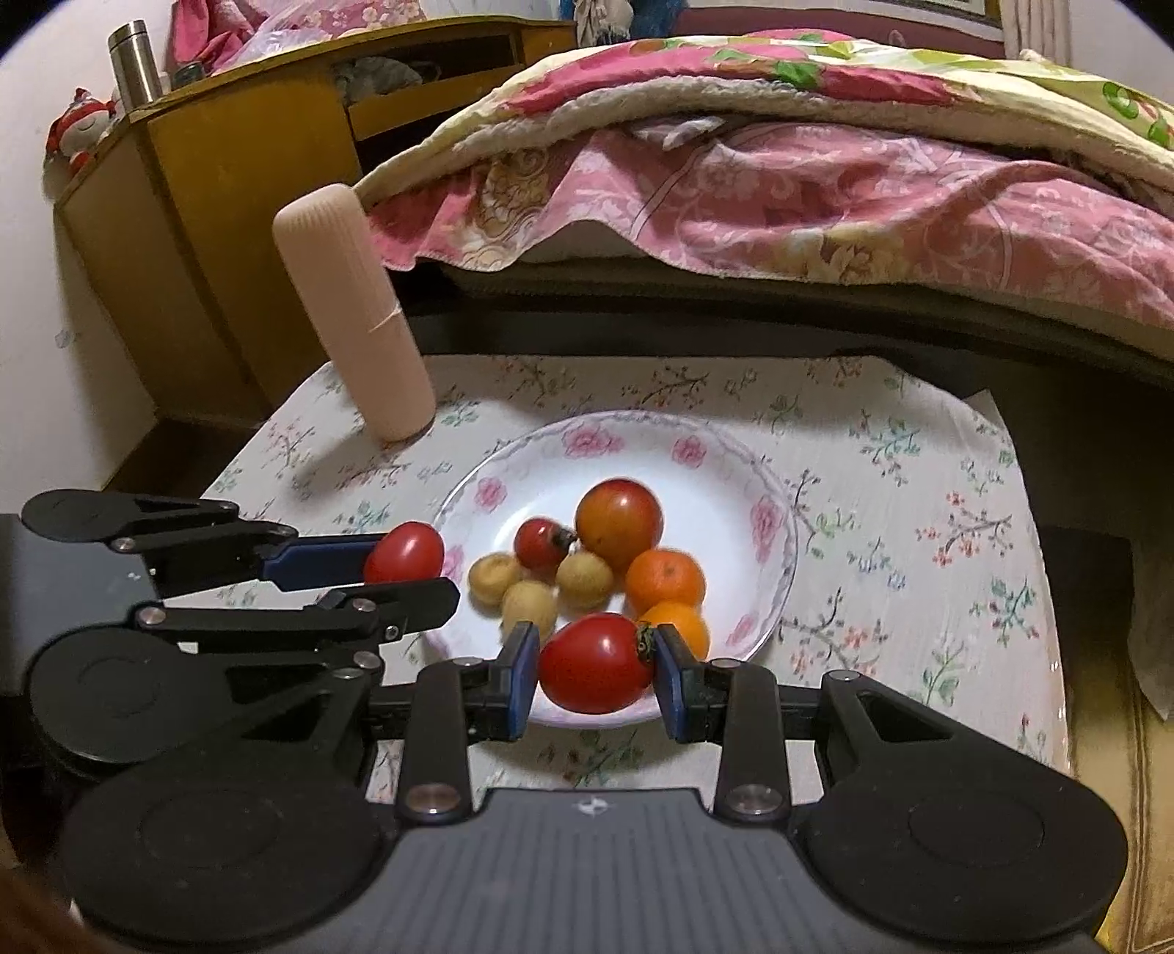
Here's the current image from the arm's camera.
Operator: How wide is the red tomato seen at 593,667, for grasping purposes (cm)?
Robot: ~2.7 cm
